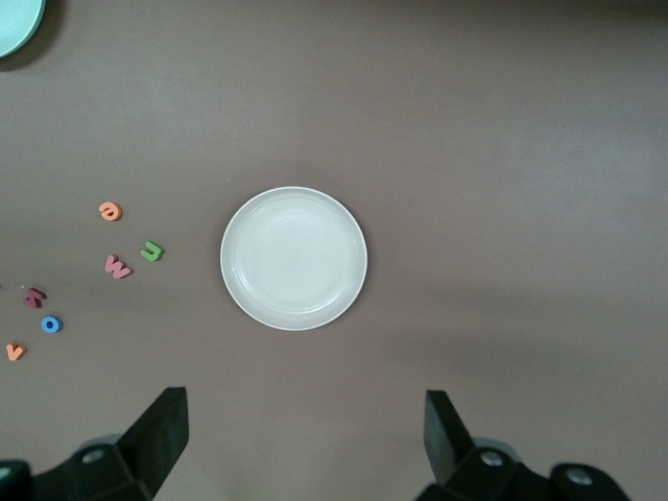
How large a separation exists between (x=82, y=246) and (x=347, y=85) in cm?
43.5

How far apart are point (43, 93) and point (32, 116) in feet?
0.11

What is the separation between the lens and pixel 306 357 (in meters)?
0.60

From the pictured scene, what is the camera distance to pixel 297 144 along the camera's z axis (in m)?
0.55

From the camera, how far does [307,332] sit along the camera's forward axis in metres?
0.59

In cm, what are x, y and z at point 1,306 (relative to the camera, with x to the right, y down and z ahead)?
(-49.4, 8.0, 59.0)

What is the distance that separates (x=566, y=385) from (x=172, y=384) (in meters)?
0.59

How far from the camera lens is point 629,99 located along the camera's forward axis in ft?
1.74

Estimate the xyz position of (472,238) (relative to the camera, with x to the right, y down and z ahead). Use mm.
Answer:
(189, -19, 564)

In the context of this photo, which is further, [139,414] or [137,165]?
[139,414]

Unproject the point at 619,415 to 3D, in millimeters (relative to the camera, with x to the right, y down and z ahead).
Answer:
(426, 247, 602)

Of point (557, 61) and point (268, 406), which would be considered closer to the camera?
point (557, 61)

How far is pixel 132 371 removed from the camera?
1.981ft

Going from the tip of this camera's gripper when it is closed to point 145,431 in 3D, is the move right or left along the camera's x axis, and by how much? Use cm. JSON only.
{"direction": "left", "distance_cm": 4.5}

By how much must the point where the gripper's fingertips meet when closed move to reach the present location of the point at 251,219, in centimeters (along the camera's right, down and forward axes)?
(-10.6, -10.4, 38.7)

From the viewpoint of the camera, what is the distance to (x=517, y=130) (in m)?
0.54

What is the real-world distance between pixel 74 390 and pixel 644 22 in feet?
3.11

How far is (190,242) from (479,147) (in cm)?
42.1

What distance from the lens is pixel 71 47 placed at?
0.53m

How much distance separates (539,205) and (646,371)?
30.2 centimetres

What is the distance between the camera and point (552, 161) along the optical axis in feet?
1.79

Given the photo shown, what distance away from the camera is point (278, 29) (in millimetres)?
522

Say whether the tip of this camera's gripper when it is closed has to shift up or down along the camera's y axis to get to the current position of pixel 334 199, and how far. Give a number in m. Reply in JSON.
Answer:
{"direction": "up", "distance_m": 0.132}

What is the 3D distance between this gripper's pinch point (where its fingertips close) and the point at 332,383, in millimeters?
459

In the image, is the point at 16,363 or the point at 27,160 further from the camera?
the point at 16,363
